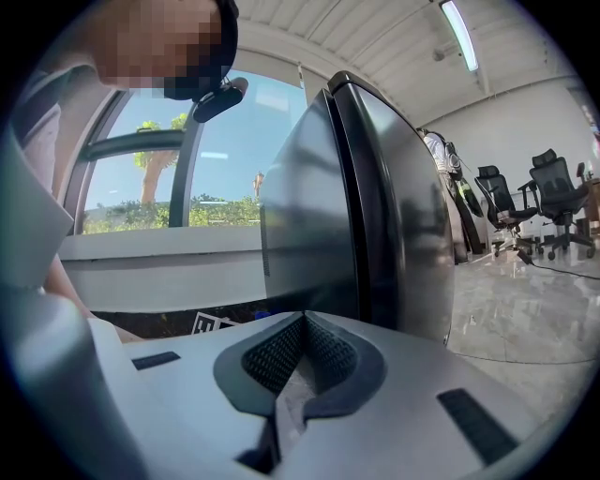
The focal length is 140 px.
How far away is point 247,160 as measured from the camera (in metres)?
0.88

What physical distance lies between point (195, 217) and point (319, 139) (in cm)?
86.4

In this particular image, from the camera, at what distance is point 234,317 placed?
1.583ft

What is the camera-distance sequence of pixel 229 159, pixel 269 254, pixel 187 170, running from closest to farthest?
pixel 269 254
pixel 187 170
pixel 229 159

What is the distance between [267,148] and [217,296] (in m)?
1.04

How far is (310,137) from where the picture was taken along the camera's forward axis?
16.3 cm

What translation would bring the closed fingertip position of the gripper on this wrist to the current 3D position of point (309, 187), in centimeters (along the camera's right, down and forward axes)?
(1.5, -12.3, 6.6)

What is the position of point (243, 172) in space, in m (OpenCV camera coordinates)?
(-0.408, -0.470, 0.870)

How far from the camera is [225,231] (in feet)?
1.57

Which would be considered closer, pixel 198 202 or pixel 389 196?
pixel 389 196

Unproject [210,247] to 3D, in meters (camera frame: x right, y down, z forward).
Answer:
(-0.329, 0.018, 0.453)

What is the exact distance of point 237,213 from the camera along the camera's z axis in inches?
33.32

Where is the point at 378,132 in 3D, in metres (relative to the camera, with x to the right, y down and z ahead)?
(0.069, -0.101, 0.103)

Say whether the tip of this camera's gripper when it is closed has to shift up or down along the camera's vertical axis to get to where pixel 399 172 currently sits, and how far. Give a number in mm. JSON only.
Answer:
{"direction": "up", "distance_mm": 118}

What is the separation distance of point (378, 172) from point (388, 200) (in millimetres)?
24

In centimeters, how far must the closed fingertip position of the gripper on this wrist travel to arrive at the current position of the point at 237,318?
51.7

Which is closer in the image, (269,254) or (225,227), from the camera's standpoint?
(269,254)

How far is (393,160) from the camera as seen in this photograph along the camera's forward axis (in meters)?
0.11

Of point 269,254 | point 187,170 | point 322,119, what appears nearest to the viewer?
point 322,119

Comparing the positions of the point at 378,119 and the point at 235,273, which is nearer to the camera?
the point at 378,119

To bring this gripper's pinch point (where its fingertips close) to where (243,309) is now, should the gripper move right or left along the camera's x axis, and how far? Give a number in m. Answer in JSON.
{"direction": "left", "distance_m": 0.227}

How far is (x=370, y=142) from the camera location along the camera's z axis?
10.1 cm

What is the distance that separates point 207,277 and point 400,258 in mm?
577

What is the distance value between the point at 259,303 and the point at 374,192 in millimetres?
565

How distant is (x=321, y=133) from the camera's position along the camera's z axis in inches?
5.68

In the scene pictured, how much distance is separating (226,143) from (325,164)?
1057mm

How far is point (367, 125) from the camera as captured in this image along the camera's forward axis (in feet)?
0.33
